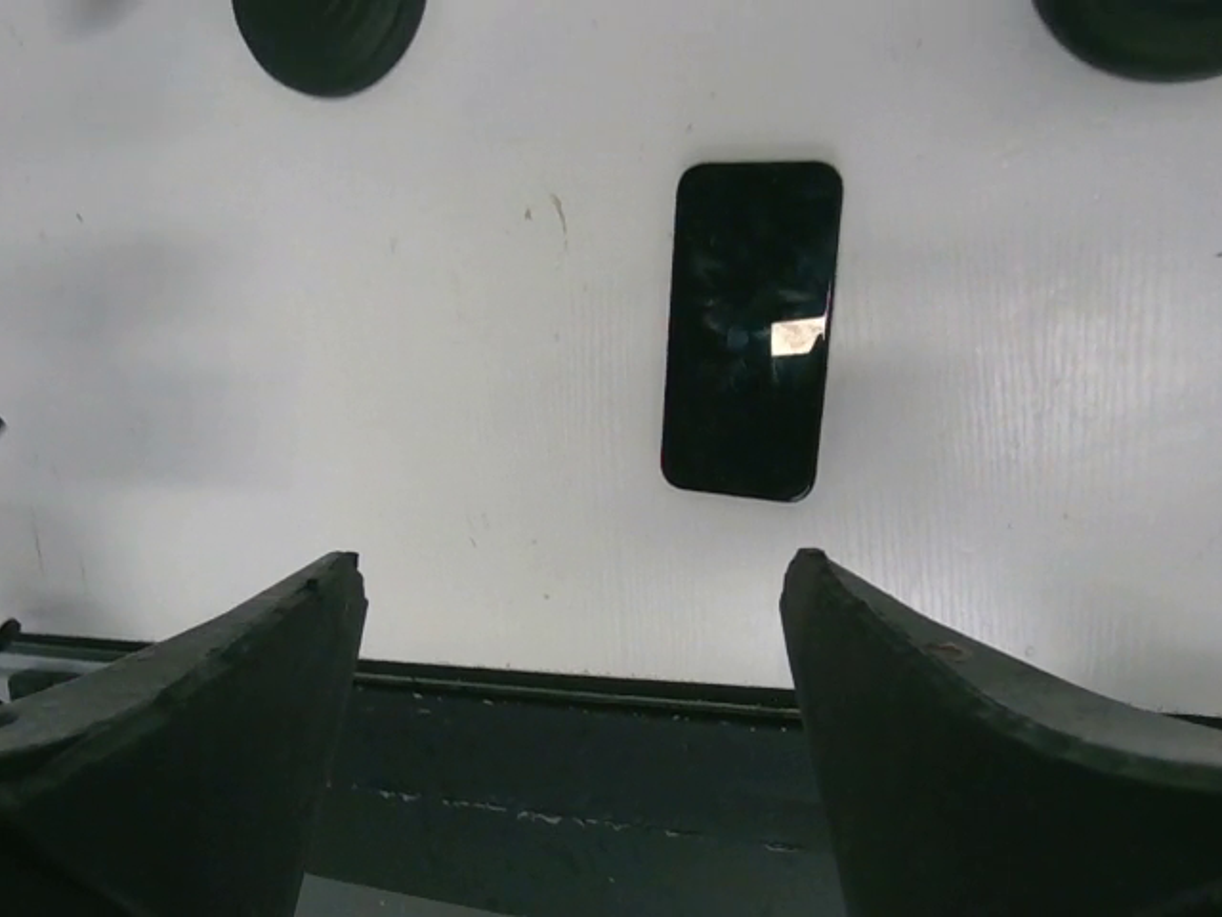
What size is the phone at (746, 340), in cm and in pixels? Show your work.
Real span ≈ 14.6 cm
Edge pixels: (734, 495), (762, 162)
Span in the image = √((762 − 734)² + (495 − 162)²) = 334 px
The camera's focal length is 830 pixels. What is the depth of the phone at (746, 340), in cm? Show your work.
Depth = focal length × real span ÷ span in the image = 830 × 14.6 ÷ 334 = 36.3 cm
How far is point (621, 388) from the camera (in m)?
0.40
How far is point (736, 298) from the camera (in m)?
0.36
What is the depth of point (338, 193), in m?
0.44
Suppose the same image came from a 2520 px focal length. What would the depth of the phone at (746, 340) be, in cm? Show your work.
Depth = focal length × real span ÷ span in the image = 2520 × 14.6 ÷ 334 = 110.2 cm
